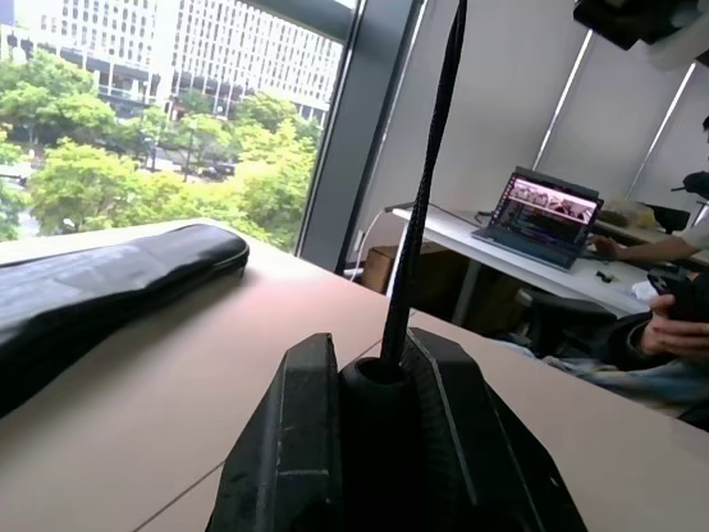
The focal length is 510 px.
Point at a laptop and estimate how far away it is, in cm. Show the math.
Location: (561, 226)
Edge pixels: (499, 201), (588, 234)
Size in pixels = sqrt((588 - 499)^2 + (234 - 201)^2) = 95 px
Real size: about 25.4 cm
Distance = focal length * real size / size in pixels = 510 * 25.4 / 95 = 136.4 cm
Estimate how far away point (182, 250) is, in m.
0.54
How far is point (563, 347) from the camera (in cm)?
95.0
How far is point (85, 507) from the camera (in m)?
0.28
